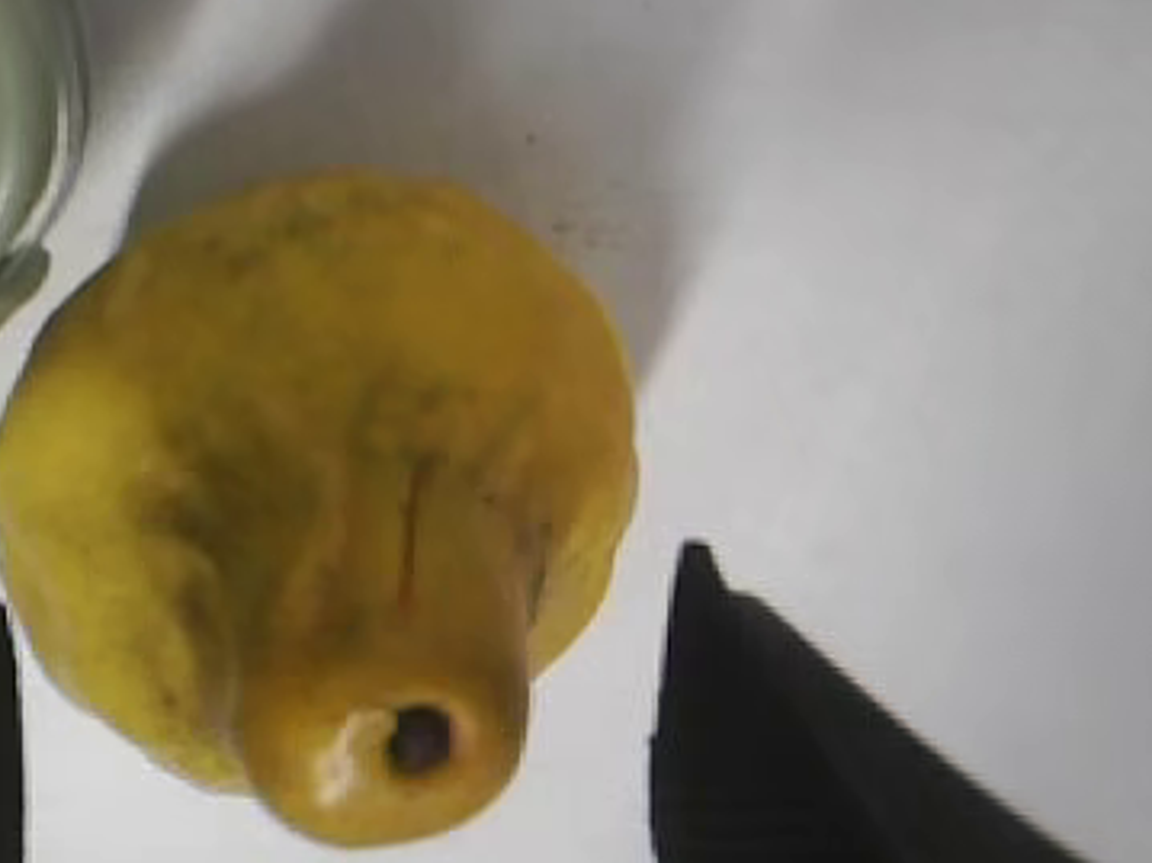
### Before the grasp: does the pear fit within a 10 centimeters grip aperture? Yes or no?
yes

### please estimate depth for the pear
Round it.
14 centimeters

